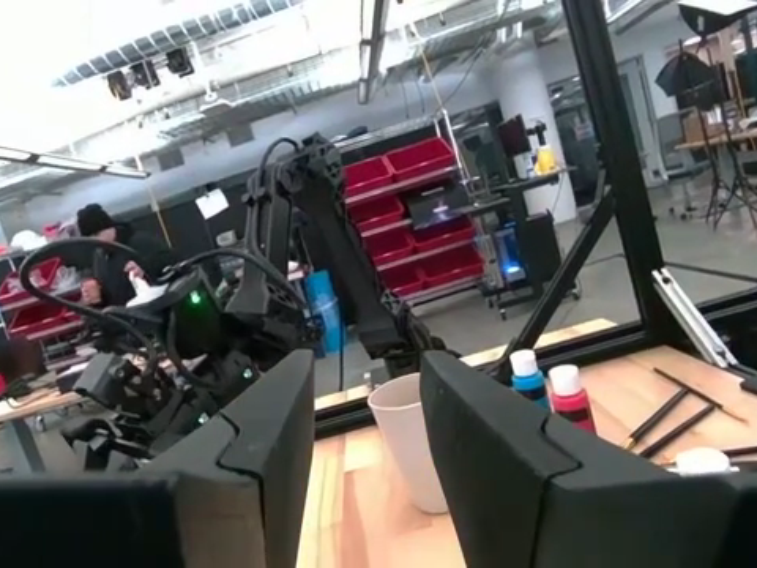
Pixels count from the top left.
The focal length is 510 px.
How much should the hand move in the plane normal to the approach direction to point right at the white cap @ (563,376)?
Right: 8.7 inches and down: 7.6 inches.
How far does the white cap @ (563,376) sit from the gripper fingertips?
About 17.6 inches.
